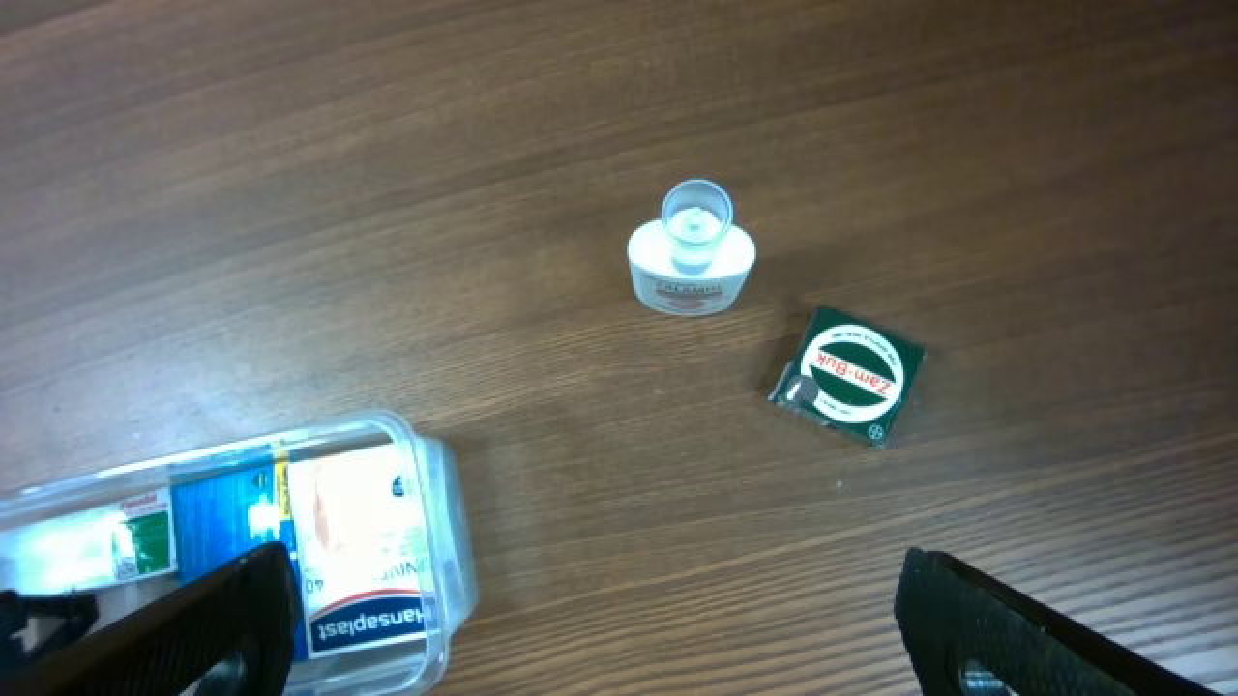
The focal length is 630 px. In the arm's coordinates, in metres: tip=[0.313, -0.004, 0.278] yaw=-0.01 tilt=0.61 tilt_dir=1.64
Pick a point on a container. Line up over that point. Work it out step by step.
Container: at (368, 428)
Spot straight below the gripper: (641, 489)
Offset right in the image ~ -0.175 m
Offset up in the image ~ 0.036 m
Image right, in the arm's axes = (cos(yaw), sin(yaw)) = (cos(-0.01), sin(-0.01)) = (1.000, -0.010)
Image up, in the arm's axes = (-sin(yaw), cos(yaw)) = (0.010, 1.000)
Move = offset right * image right + offset up * image up = -0.175 * (1.000, -0.010) + 0.036 * (0.010, 1.000) = (-0.175, 0.038) m
Target = tip + move = (0.313, -0.004) + (-0.175, 0.038) = (0.138, 0.034) m
Distance to move = sqrt((-0.175)**2 + 0.038**2) = 0.179 m
Already lined up (within 0.02 m)? 0.179 >= 0.02, so no
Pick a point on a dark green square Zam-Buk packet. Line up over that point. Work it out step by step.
Dark green square Zam-Buk packet: at (848, 376)
Spot straight below the gripper: (641, 489)
Offset right in the image ~ 0.118 m
Offset up in the image ~ 0.066 m
Image right, in the arm's axes = (cos(yaw), sin(yaw)) = (cos(-0.01), sin(-0.01)) = (1.000, -0.010)
Image up, in the arm's axes = (-sin(yaw), cos(yaw)) = (0.010, 1.000)
Move = offset right * image right + offset up * image up = 0.118 * (1.000, -0.010) + 0.066 * (0.010, 1.000) = (0.119, 0.065) m
Target = tip + move = (0.313, -0.004) + (0.119, 0.065) = (0.432, 0.061) m
Distance to move = sqrt(0.119**2 + 0.065**2) = 0.136 m
Already lined up (within 0.02 m)? 0.136 >= 0.02, so no
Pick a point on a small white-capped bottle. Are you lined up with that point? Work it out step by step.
Small white-capped bottle: at (689, 250)
Spot straight below the gripper: (641, 489)
Offset right in the image ~ 0.024 m
Offset up in the image ~ 0.112 m
Image right, in the arm's axes = (cos(yaw), sin(yaw)) = (cos(-0.01), sin(-0.01)) = (1.000, -0.010)
Image up, in the arm's axes = (-sin(yaw), cos(yaw)) = (0.010, 1.000)
Move = offset right * image right + offset up * image up = 0.024 * (1.000, -0.010) + 0.112 * (0.010, 1.000) = (0.025, 0.112) m
Target = tip + move = (0.313, -0.004) + (0.025, 0.112) = (0.338, 0.108) m
Distance to move = sqrt(0.025**2 + 0.112**2) = 0.115 m
Lined up (within 0.02 m)? 0.115 >= 0.02, so no
